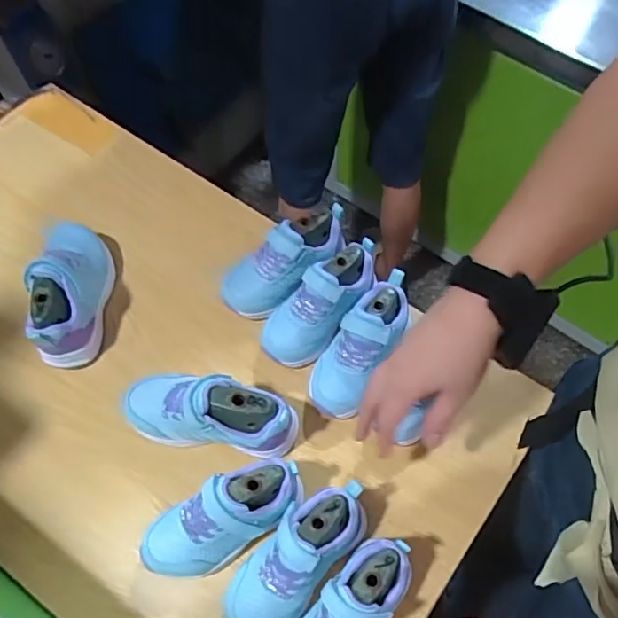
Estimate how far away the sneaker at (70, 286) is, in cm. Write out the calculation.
Edge pixels: (81, 224), (51, 366)
True size parallel to the image plane ≈ 15.7 cm
Apparent size = √((81 − 51)² + (366 − 224)²) = 145 px
Focal length ≈ 540 px
Distance = focal length × true size / apparent size = 540 × 15.7 / 145 = 58.5 cm
